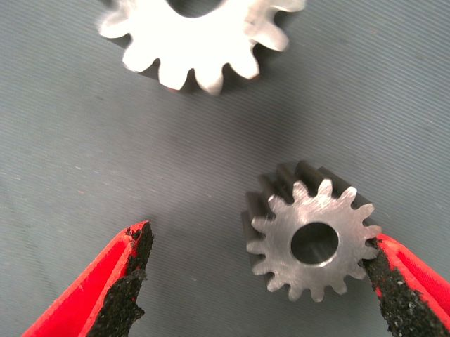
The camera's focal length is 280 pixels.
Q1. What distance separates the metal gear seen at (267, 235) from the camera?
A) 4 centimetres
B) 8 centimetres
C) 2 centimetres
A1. B) 8 centimetres

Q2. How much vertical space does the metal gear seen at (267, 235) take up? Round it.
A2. 3 centimetres

